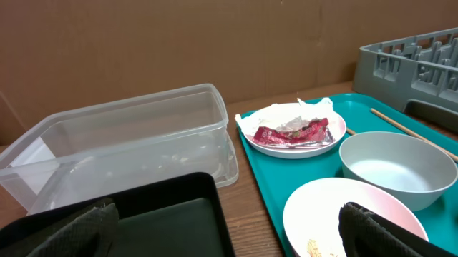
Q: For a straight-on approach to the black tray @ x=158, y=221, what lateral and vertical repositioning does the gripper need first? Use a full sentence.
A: To face the black tray @ x=158, y=221 head-on, the hand should translate 3.7 inches left and 6.9 inches down.
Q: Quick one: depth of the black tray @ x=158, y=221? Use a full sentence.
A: The z-distance from the camera to the black tray @ x=158, y=221 is 12.2 inches.
